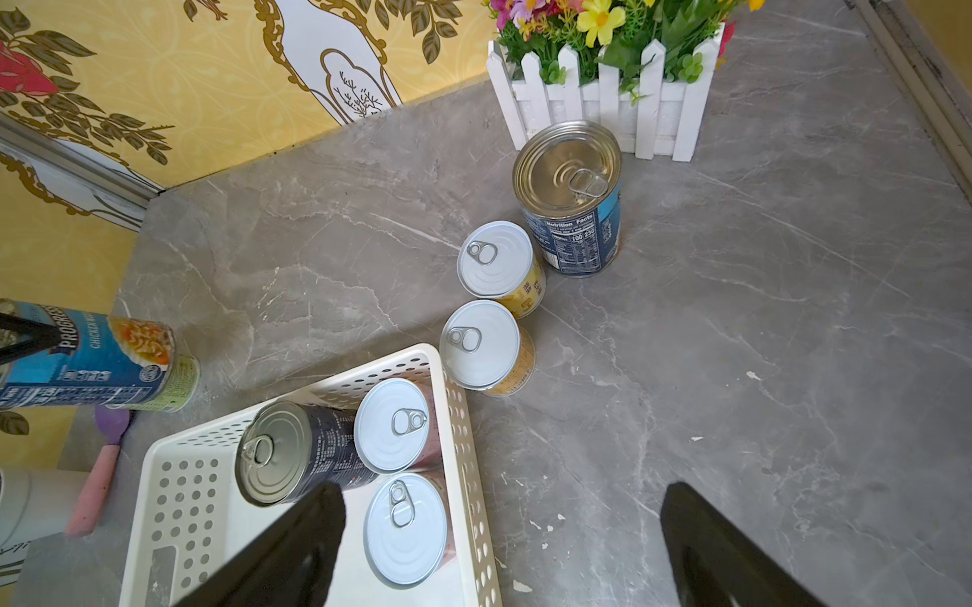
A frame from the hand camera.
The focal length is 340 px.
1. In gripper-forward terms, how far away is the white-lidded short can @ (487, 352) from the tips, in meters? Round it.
0.19 meters
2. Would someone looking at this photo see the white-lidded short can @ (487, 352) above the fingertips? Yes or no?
yes
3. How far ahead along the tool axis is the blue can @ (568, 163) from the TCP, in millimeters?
234 millimeters
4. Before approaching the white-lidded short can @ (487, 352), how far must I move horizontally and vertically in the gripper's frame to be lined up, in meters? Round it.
0.01 meters to the left, 0.08 meters down
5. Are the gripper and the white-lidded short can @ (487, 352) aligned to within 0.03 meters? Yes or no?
no
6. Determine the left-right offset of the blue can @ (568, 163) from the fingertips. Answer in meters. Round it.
0.06 meters to the right
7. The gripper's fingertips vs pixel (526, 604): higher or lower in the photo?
higher
